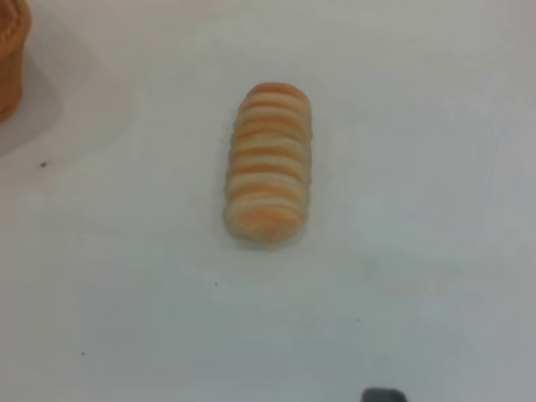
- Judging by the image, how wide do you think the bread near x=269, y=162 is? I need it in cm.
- The true width of the bread near x=269, y=162 is 6.4 centimetres.
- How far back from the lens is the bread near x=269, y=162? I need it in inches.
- The bread near x=269, y=162 is at a depth of 19.8 inches.
